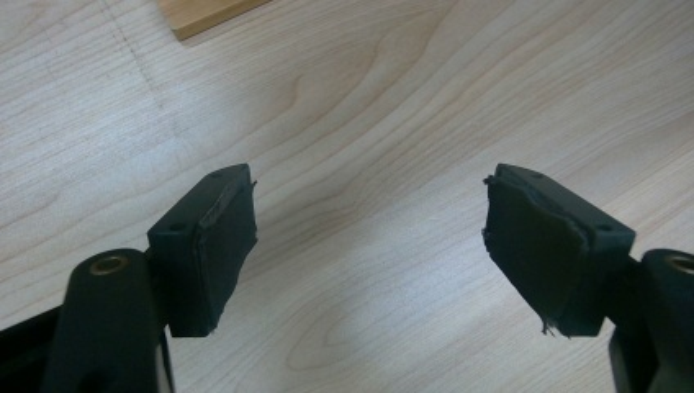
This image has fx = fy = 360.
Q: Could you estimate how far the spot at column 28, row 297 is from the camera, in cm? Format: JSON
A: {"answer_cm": 16.6}
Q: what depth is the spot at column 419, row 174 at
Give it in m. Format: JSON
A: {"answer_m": 0.195}
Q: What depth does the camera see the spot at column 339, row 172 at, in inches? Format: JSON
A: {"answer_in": 7.5}
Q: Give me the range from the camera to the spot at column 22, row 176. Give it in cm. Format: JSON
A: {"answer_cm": 17.2}
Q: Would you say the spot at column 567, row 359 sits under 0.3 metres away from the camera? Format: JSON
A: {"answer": true}
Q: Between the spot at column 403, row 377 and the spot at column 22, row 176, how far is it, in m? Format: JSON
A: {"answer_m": 0.214}
